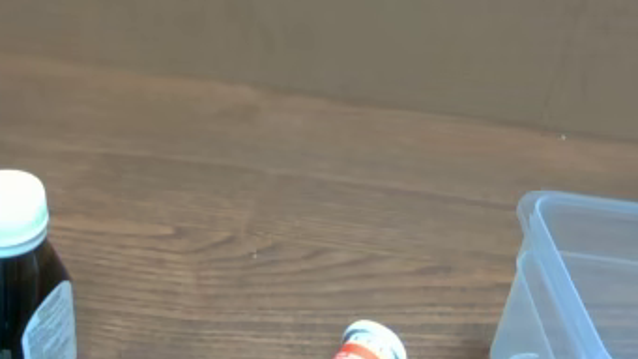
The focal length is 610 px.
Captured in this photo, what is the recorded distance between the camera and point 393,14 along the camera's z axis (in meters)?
0.573

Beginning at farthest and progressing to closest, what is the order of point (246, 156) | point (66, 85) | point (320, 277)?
point (66, 85), point (246, 156), point (320, 277)

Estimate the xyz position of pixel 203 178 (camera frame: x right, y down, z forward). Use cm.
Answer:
(-8.7, -0.1, 45.3)

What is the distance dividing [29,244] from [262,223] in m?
0.205

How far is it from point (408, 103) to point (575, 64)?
164 mm

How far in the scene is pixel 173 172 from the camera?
17.92 inches

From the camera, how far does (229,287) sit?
0.356 m

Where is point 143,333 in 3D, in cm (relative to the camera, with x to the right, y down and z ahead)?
(-9.2, 8.0, 31.5)

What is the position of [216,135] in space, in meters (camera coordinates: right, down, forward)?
(-0.088, -0.037, 0.515)

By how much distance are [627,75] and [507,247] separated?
10.96 inches

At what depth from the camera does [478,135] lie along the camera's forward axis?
1.944 ft

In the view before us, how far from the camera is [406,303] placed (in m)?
0.367

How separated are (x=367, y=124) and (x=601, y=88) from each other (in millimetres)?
238

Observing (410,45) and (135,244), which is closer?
(135,244)

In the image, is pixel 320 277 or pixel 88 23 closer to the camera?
pixel 320 277

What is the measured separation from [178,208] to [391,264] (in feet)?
0.489

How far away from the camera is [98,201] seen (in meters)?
0.410

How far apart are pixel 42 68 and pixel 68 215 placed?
0.254 m

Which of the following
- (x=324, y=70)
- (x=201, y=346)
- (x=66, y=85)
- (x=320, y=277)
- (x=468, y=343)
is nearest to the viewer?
(x=201, y=346)

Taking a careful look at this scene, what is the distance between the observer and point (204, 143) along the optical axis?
1.639 feet

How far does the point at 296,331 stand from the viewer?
0.333m

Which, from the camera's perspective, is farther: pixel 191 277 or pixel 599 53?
pixel 599 53

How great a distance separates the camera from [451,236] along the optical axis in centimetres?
43.6
